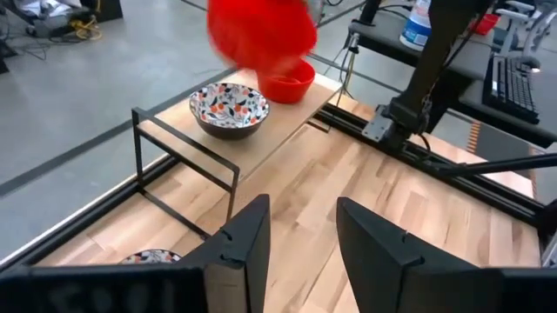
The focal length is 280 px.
finger-to-bowl at 229,105 gap (inches):
16.7
